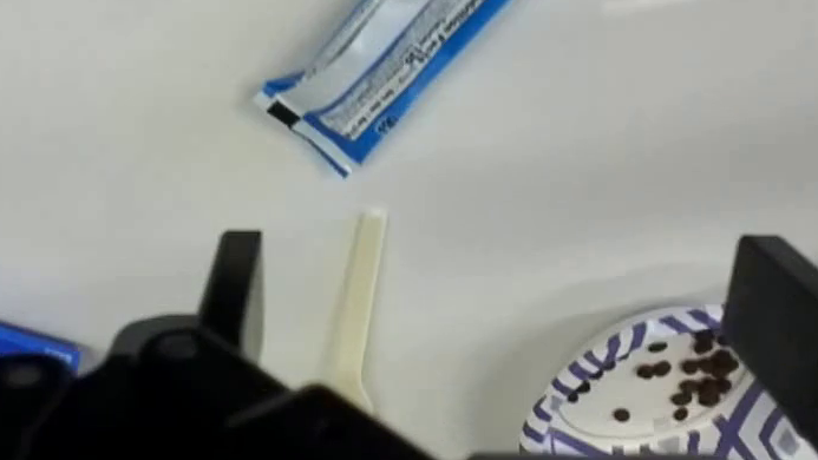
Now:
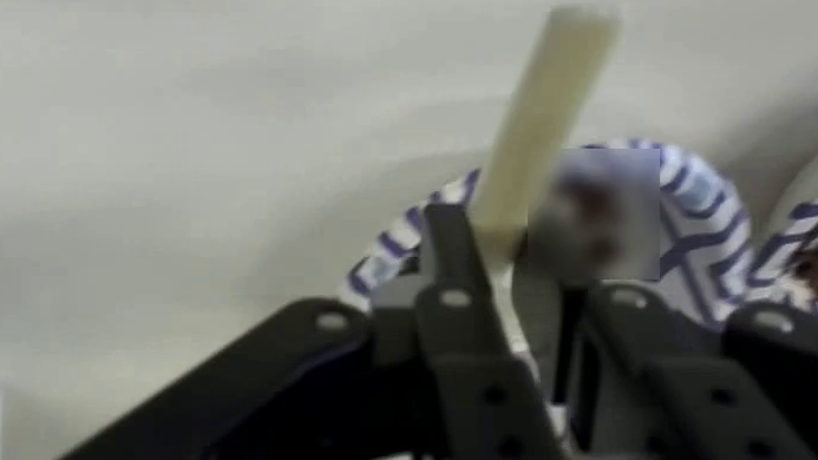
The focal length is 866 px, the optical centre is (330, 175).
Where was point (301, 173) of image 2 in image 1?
[491, 336]
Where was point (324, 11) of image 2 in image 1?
[498, 239]
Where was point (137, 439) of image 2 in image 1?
on the gripper
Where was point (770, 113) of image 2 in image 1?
out of view
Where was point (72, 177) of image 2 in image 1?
[338, 356]
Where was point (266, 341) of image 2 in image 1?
on the gripper
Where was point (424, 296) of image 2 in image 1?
on the gripper
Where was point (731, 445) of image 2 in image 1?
on the gripper
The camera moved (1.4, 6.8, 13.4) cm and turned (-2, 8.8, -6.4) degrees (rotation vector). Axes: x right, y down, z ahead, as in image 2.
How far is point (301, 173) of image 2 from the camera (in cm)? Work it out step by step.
Match in image 1: (491, 336)
Lens distortion: small
Corrected for the turn = (491, 336) rotated by (2, -8.8, 6.4) degrees = (339, 312)
Disparity in y = 312 − 173 = 139 px
Pixels from centre = 312 − 175 = 137 px
Depth = (focal length × move down − pixels from centre × move ahead) ÷ disparity = (866 × 6.8 − 137 × 13.4) ÷ 139 = (5888.8 − 1835.8) ÷ 139 = 4053 ÷ 139 = 29.2 cm
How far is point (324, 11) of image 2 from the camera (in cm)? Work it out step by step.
Match in image 1: (498, 239)
Lens distortion: small
Corrected for the turn = (498, 239) rotated by (2, -8.8, 6.4) degrees = (357, 218)
Disparity in y = 218 − 11 = 207 px
Pixels from centre = 218 − 175 = 43 px
Depth = (focal length × move down − pixels from centre × move ahead) ÷ disparity = (866 × 6.8 − 43 × 13.4) ÷ 207 = (5888.8 − 576.2) ÷ 207 = 5312.6 ÷ 207 = 25.7 cm
